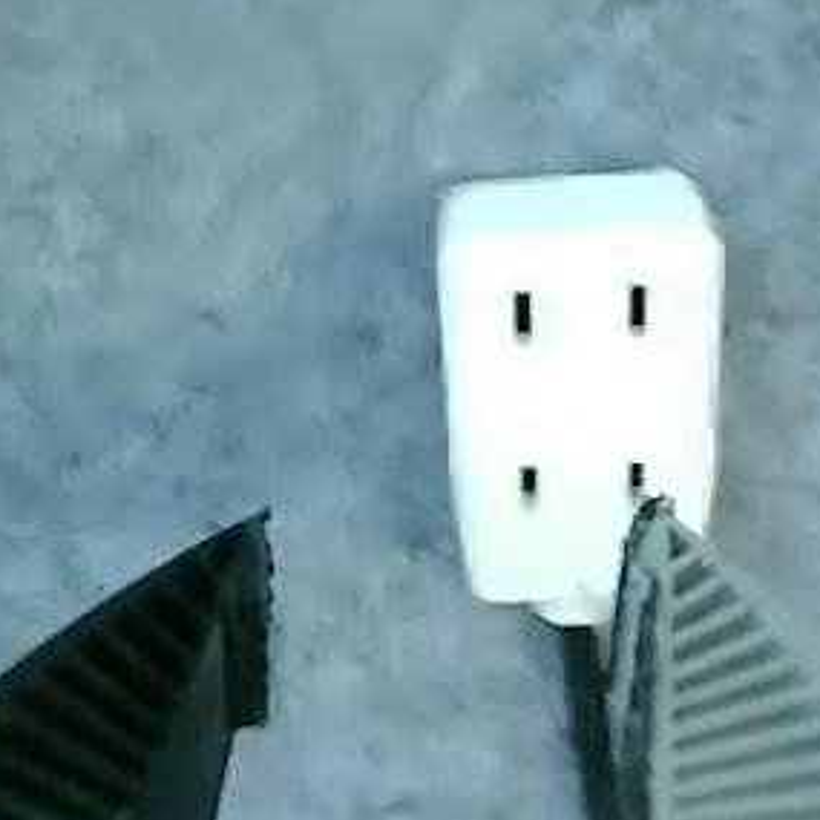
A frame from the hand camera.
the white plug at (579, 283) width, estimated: 3.2 centimetres
